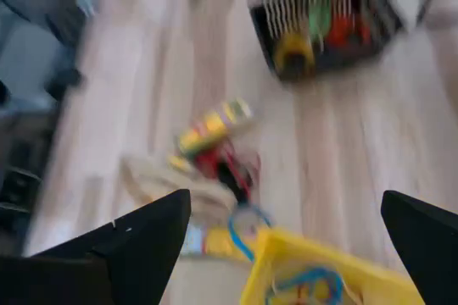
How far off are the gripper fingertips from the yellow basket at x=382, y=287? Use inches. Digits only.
7.1

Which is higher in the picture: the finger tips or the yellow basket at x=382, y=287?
the finger tips

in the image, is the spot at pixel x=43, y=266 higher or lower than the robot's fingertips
lower

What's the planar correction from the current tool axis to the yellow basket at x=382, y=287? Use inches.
3.6 to the right, 5.2 down

